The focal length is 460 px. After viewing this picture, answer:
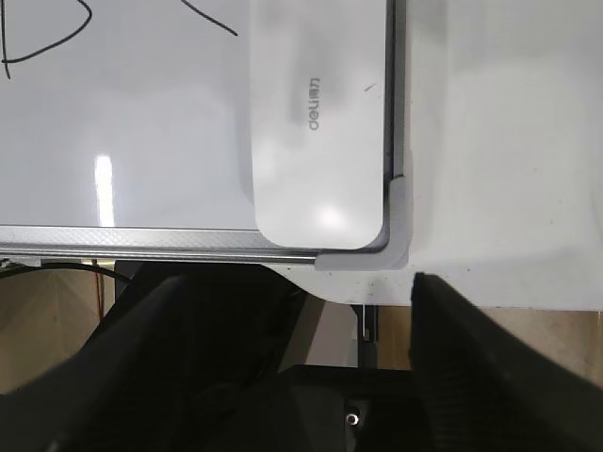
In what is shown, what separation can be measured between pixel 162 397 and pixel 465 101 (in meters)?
0.207

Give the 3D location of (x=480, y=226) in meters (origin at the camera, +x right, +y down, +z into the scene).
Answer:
(0.095, 0.009, 0.250)

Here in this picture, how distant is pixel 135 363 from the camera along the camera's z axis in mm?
85

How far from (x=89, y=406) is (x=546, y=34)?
25.1 centimetres

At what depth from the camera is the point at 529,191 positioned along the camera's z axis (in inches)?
9.59

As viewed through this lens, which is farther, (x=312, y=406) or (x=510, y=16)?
(x=312, y=406)

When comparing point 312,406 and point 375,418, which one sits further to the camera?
point 312,406

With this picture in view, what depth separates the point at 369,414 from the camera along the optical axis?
25.1cm

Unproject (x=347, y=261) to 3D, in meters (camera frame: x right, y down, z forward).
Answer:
(0.023, 0.028, 0.243)

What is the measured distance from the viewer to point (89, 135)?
26.5 centimetres

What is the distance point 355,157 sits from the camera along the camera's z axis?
209 mm

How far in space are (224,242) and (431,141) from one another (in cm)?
12.5

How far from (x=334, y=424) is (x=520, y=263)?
0.458 feet

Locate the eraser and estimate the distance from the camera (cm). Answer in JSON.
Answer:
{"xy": [320, 123], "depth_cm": 20.9}

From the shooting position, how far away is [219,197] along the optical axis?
257 millimetres

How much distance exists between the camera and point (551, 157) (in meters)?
0.239

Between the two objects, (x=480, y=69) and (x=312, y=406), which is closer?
(x=480, y=69)

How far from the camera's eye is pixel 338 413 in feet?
0.893
